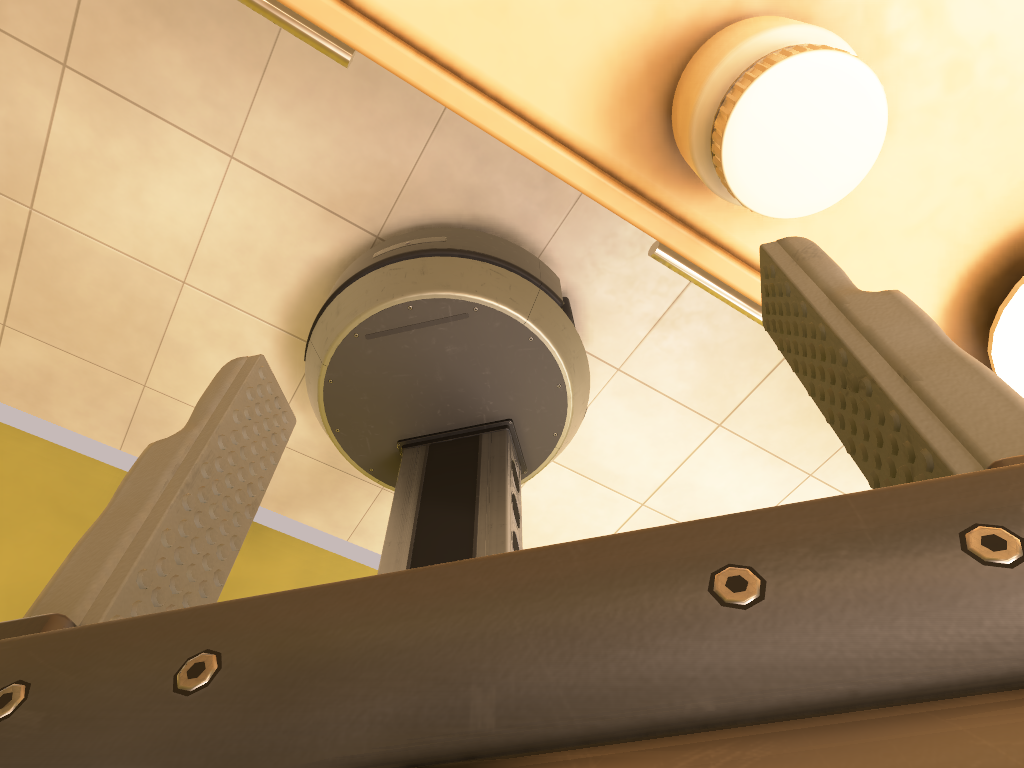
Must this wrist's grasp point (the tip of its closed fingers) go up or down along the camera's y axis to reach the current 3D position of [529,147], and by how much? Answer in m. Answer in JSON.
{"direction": "up", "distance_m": 0.120}

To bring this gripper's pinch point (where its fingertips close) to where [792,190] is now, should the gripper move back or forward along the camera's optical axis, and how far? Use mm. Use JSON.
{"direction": "forward", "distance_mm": 152}

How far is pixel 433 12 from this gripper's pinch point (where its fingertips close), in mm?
256

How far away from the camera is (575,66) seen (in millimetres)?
349

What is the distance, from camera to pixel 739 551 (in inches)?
2.39

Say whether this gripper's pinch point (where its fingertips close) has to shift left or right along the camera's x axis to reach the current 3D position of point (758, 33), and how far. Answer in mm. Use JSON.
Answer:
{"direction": "right", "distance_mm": 110}

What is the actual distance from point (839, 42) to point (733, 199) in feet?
0.26

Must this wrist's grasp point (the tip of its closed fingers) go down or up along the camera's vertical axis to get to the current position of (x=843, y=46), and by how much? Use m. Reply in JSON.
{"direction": "up", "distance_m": 0.140}

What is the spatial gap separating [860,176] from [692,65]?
9.9 cm

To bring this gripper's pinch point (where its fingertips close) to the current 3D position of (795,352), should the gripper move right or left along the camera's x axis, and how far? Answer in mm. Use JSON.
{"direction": "right", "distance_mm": 54}

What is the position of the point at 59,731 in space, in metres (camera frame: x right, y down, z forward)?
(-0.042, 0.032, 0.062)

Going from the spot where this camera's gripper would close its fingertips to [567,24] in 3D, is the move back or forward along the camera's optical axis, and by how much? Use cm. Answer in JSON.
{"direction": "forward", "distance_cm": 18.7}

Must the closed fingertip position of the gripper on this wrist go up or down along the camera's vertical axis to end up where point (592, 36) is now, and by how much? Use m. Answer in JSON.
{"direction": "up", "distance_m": 0.166}

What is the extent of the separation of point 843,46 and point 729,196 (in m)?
0.08

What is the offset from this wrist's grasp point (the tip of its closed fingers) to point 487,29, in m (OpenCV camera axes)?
(-0.012, -0.169, 0.188)

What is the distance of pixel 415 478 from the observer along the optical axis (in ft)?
3.99

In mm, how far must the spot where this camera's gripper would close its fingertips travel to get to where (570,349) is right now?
1090

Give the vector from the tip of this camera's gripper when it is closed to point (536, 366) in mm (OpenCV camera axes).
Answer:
(45, -21, 1067)

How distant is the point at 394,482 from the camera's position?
136.9 cm

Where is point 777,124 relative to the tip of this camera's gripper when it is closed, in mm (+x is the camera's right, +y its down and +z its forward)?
(114, -101, 137)
